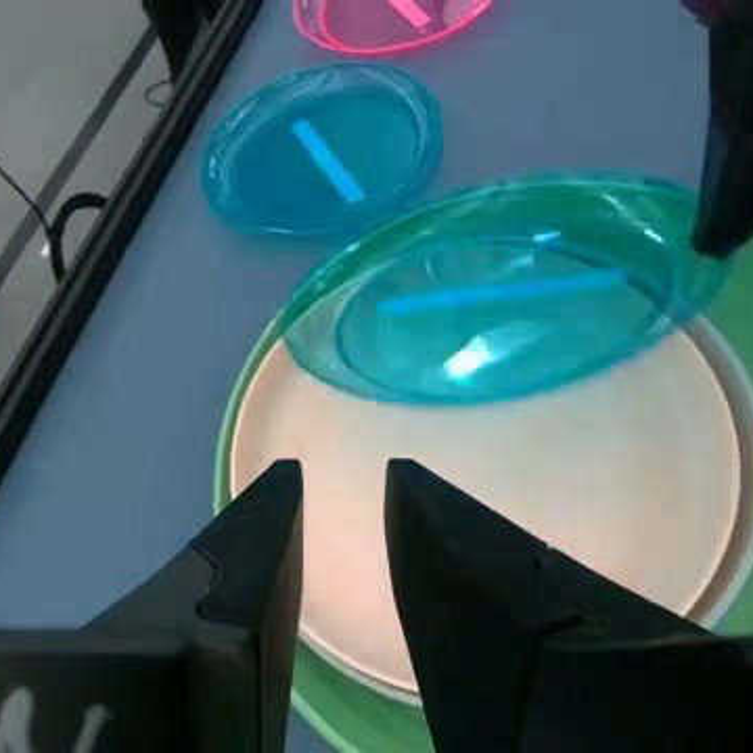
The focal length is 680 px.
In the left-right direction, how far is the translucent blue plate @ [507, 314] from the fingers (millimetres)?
right 86

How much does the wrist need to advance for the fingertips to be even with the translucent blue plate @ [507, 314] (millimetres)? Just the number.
187

